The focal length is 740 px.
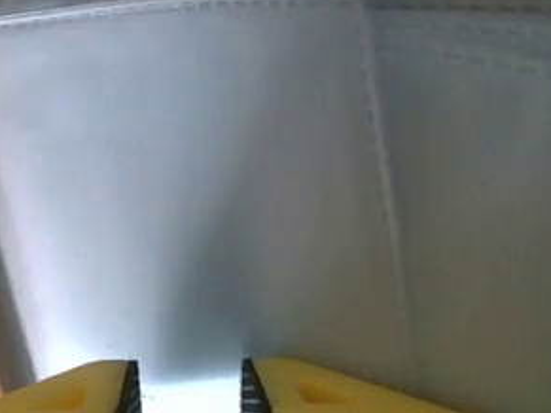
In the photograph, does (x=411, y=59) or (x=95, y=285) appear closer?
(x=411, y=59)

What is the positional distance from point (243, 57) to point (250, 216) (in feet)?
0.063

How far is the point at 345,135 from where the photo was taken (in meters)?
0.079

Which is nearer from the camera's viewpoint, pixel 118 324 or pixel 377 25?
pixel 377 25

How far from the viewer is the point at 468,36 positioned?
0.068 metres

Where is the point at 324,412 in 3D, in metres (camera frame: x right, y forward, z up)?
(0.005, 0.079, -0.020)

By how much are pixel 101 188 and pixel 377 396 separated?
4.2 centimetres

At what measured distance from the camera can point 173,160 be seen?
0.293 feet

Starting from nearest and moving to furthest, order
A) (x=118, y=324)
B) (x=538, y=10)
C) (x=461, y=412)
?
(x=538, y=10), (x=461, y=412), (x=118, y=324)

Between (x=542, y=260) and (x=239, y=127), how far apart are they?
33mm

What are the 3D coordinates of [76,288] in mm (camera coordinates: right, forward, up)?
(-29, 108, -12)

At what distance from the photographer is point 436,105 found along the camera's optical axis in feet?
0.239

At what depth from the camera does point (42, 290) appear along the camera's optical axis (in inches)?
4.39

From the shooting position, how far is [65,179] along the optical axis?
0.098m

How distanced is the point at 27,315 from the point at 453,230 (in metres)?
0.071

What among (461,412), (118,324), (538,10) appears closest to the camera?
(538,10)

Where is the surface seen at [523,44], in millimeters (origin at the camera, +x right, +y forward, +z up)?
(22, 66, 14)

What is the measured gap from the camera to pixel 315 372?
87 millimetres

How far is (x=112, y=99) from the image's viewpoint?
0.293 ft

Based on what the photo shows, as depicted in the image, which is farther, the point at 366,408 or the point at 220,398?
the point at 220,398

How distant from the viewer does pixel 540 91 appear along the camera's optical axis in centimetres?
6.7
